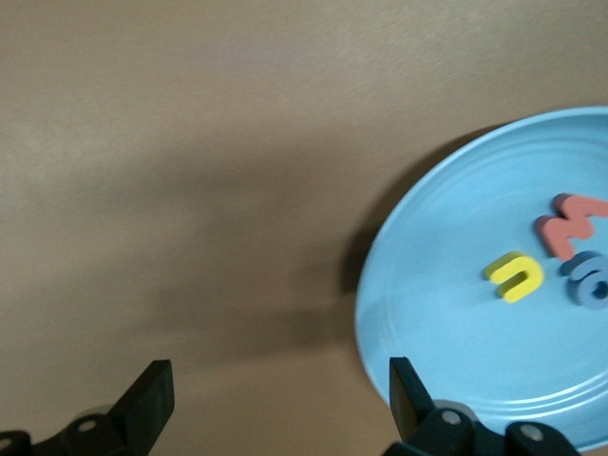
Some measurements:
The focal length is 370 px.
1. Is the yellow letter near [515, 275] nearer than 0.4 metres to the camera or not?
yes
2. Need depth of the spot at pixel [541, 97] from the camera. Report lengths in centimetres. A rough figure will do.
The camera is 18 centimetres from the spot at pixel [541, 97].
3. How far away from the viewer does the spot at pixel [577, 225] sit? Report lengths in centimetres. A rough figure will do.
About 18 centimetres from the camera.
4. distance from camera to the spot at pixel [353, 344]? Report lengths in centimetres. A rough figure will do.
It's 22 centimetres away.
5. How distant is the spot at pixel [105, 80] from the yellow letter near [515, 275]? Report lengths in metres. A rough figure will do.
Straight line: 0.24 metres.
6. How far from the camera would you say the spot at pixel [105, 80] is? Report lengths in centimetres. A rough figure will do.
It's 18 centimetres away.
